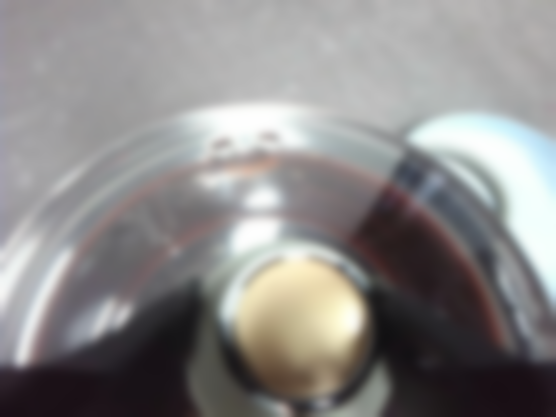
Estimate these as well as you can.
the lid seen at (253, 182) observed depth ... 22.4 cm
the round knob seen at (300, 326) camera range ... 11.0 cm
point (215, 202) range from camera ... 22.7 cm
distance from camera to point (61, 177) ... 33.8 cm
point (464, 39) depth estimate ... 45.8 cm
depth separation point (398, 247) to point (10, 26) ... 19.1 cm
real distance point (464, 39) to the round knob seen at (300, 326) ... 46.3 cm
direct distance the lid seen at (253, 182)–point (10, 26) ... 36.9 cm
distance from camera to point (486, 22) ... 47.6 cm
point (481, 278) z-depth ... 19.1 cm
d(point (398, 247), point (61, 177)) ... 28.5 cm
